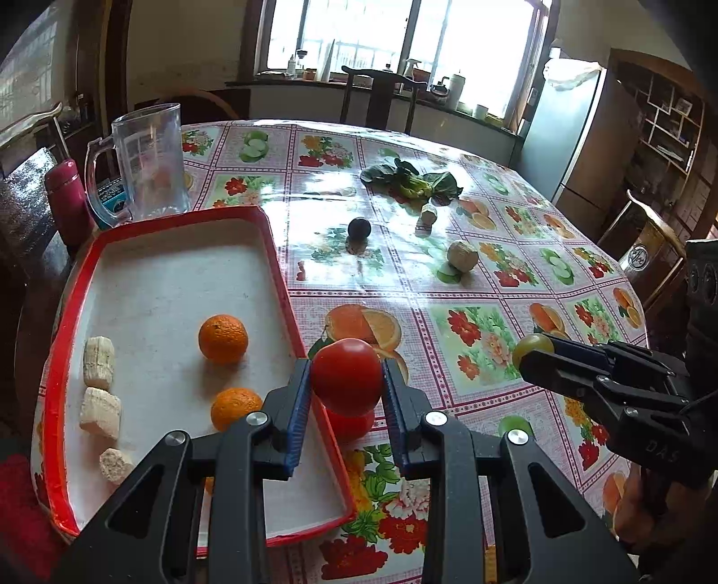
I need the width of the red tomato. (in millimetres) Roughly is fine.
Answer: 29
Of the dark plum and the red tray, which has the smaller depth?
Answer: red tray
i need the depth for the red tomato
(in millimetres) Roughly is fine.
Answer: 105
